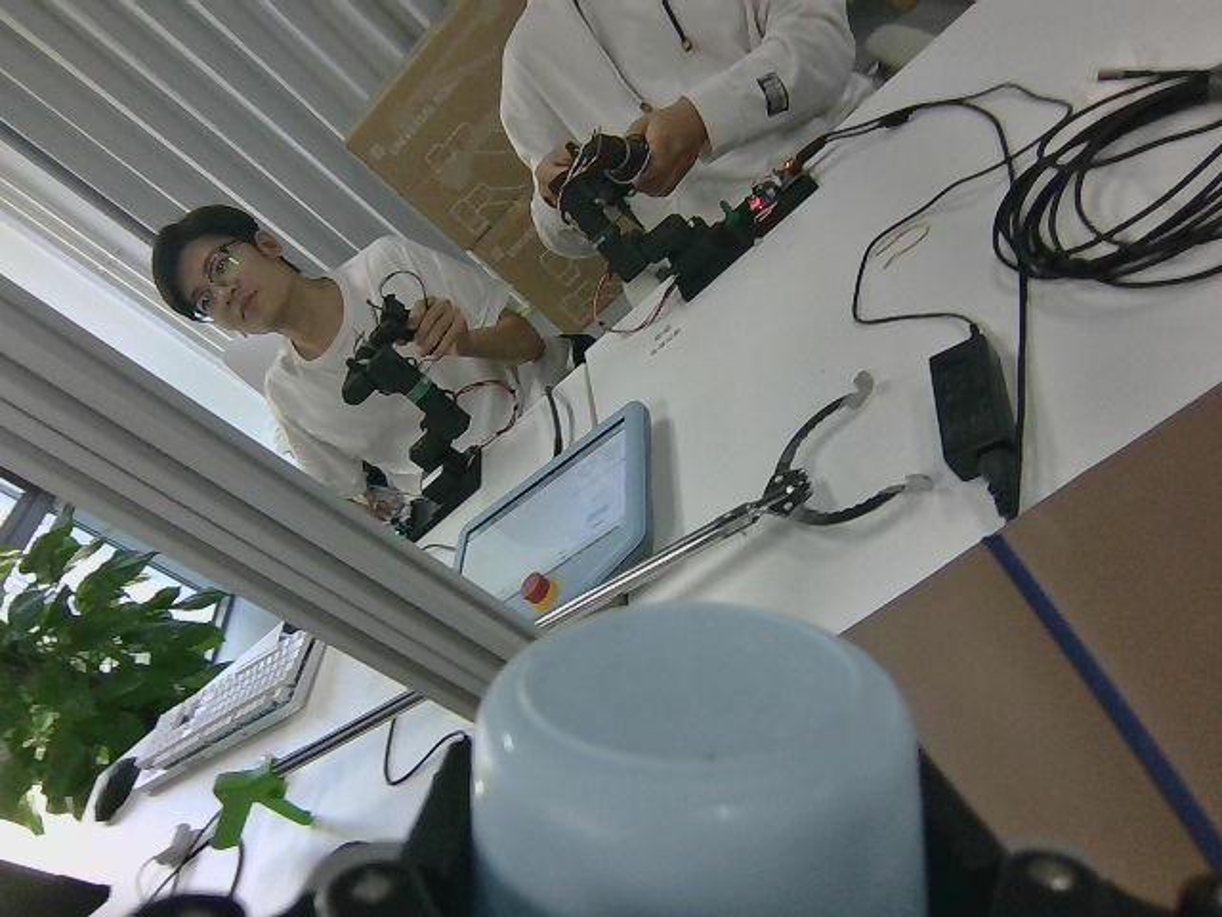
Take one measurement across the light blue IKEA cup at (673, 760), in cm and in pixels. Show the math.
Physical size ≈ 5.7 cm
Opposite edges: (474, 760), (915, 760)
Size in pixels = 915 − 474 = 441 px
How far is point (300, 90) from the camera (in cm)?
297.0
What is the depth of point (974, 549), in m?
0.502
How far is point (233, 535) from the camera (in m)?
0.405
